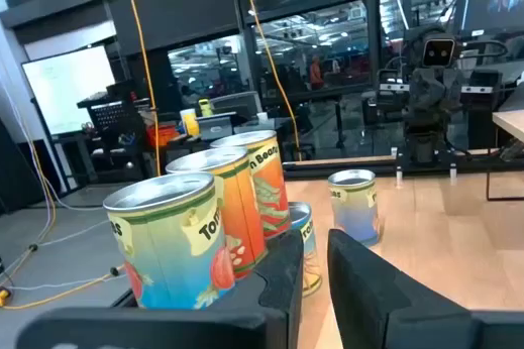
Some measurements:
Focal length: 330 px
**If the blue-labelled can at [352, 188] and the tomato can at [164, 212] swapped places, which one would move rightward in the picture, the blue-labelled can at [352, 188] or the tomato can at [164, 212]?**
the tomato can

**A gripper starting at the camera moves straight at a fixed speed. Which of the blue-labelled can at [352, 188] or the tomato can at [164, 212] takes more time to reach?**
the blue-labelled can

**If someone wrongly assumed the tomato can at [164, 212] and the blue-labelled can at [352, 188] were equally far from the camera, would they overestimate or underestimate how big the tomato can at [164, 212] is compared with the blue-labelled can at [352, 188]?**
overestimate

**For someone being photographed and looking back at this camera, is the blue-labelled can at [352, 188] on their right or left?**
left

